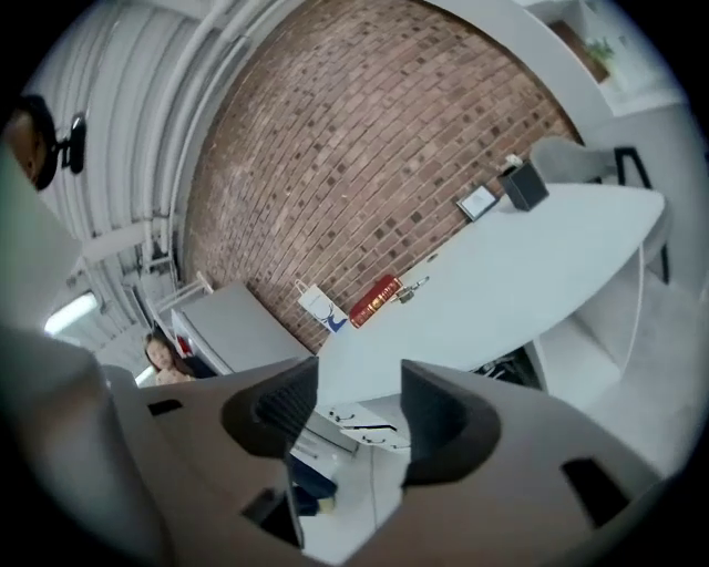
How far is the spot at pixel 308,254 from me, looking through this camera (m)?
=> 0.930 meters
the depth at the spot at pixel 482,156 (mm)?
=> 490 millimeters
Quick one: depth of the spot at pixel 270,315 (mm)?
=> 1167 millimeters
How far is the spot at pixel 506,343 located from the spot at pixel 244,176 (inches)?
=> 53.4 inches
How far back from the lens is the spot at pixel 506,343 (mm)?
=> 178 millimeters
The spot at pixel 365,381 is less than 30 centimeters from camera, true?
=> no
